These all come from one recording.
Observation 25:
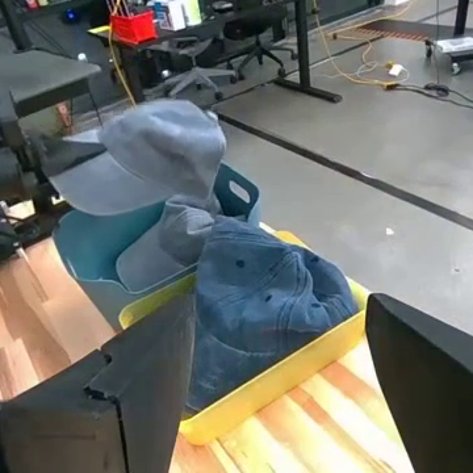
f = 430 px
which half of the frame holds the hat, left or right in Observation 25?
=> left
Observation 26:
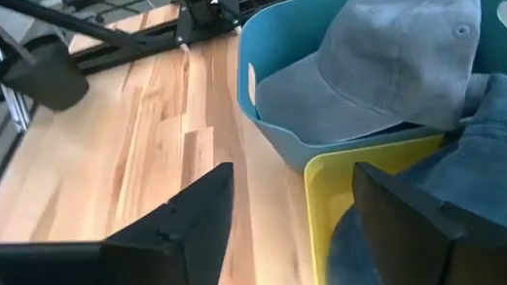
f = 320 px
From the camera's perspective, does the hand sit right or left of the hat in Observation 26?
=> left
